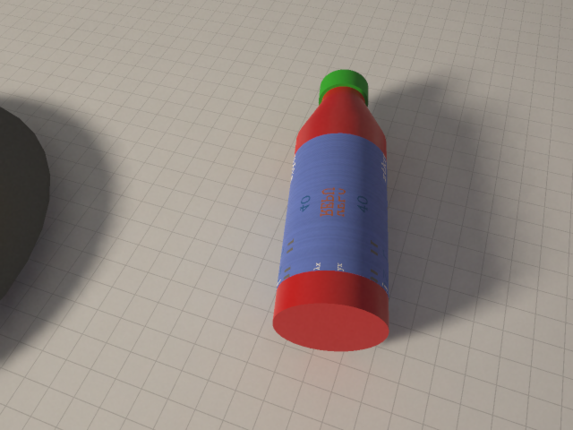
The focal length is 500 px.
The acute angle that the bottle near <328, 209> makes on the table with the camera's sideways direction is 84°.
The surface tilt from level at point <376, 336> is 90°.
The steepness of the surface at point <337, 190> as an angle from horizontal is 1°.
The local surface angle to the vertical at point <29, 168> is 75°.
